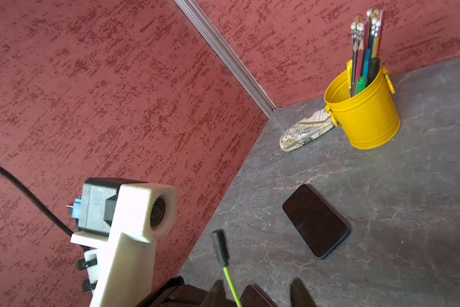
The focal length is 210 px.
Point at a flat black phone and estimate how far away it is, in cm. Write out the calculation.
Position in the image: (315, 219)
Endpoints: (299, 234), (330, 205)
Size in pixels = √((330 − 299)² + (234 − 205)²) = 42 px
Actual size ≈ 7.5 cm
Depth = focal length × actual size ÷ size in pixels = 210 × 7.5 ÷ 42 = 37.5 cm
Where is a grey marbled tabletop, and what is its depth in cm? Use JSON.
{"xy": [441, 250], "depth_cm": 24.7}
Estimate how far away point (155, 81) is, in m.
0.58
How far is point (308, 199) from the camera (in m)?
0.41
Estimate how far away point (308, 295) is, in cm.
8.4
